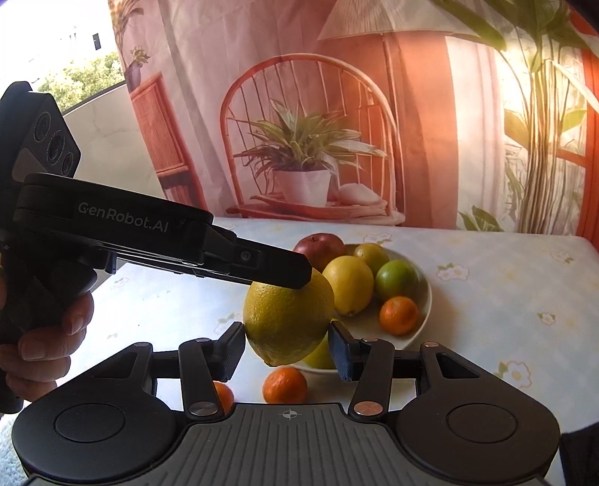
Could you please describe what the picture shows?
The picture shows a black gripper holding a yellow fruit in front of a white dish of assorted fruit on a flowered tablecloth, with a hand gripping another black device at the left and a scene of a chair and potted plants behind.

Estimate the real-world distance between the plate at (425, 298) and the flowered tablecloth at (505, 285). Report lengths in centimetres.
Around 12.6 centimetres.

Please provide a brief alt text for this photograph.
A black gripper holds a yellow fruit above a table with a floral cloth.

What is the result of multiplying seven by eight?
Fifty-six.

